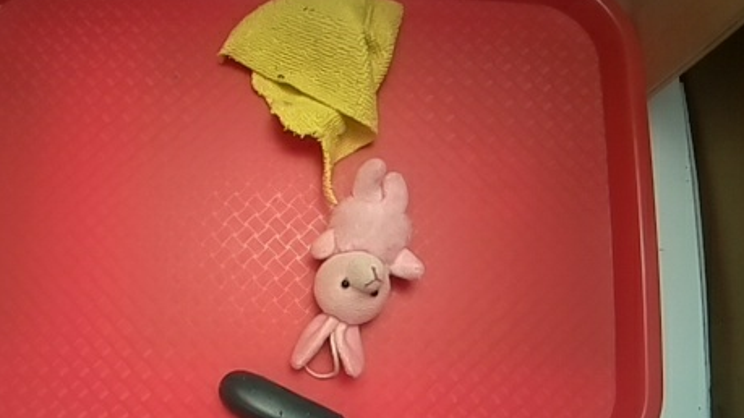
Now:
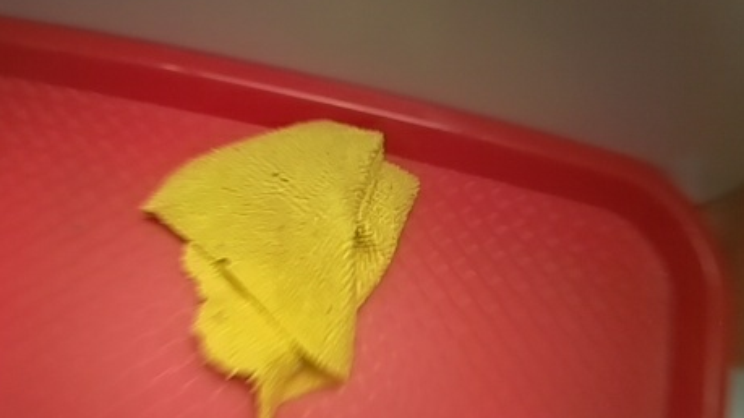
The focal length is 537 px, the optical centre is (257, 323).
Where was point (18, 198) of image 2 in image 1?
[130, 67]
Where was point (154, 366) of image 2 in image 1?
[245, 157]
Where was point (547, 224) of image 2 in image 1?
[499, 21]
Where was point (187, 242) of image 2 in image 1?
[253, 71]
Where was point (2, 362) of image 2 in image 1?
[142, 172]
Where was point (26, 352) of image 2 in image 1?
[157, 163]
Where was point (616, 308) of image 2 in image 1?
[559, 70]
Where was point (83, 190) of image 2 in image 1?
[173, 53]
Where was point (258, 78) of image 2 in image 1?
out of view
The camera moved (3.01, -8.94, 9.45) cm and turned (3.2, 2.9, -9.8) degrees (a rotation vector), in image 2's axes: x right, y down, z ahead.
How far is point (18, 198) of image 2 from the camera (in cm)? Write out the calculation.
Same point in image 1: (130, 67)
Lens distortion: small
Corrected for the turn = (130, 67) rotated by (-3.2, -2.9, 9.8) degrees = (147, 80)
Disparity in x = 147 - 18 = 129 px
Pixels from centre = 147 - 257 = -110 px
Depth = (focal length * move right - pixels from centre * move ahead) / disparity = (537 * 3.01 - (-110) * 9.45) / 129 = (1616.37 - (-1039.5)) / 129 = 2655.87 / 129 = 20.6 cm
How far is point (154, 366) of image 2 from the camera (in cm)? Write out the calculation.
Same point in image 1: (245, 157)
Lens distortion: small
Corrected for the turn = (245, 157) rotated by (-3.2, -2.9, 9.8) degrees = (244, 187)
Disparity in y = 187 - 366 = -179 px
Pixels from centre = 187 - 323 = -136 px
Depth = (focal length * move down - pixels from centre * move ahead) / disparity = (537 * (-8.94) - (-136) * 9.45) / (-179) = (-4800.78 - (-1285.2)) / (-179) = -3515.58 / (-179) = 19.6 cm
